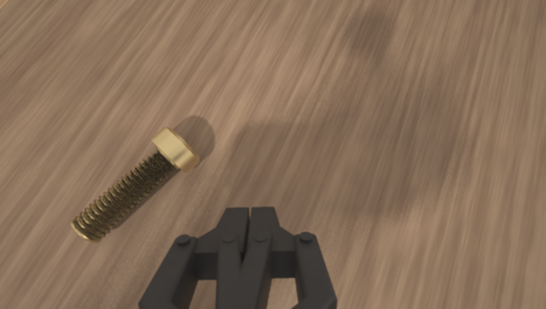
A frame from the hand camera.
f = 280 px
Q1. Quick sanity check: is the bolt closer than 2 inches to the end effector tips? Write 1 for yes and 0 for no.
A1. 0

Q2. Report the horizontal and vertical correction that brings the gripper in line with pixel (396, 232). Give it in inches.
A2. Right: 3.6 inches; down: 1.9 inches

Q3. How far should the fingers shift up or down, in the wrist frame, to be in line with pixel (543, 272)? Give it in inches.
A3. Down: 2.8 inches

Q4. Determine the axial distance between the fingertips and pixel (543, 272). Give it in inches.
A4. 1.7 inches

